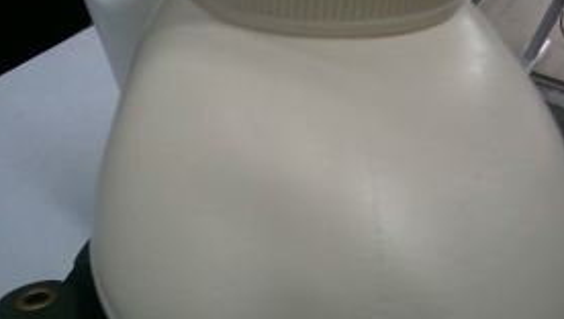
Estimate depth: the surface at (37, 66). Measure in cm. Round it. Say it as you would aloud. fifty centimetres
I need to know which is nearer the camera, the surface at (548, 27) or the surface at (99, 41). the surface at (99, 41)
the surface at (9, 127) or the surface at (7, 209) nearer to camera the surface at (7, 209)
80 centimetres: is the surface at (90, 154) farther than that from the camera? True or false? false
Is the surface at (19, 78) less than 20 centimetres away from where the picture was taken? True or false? false
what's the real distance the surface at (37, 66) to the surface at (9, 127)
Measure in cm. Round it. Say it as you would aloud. ten centimetres
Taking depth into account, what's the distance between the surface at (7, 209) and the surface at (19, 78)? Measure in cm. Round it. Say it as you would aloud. nineteen centimetres
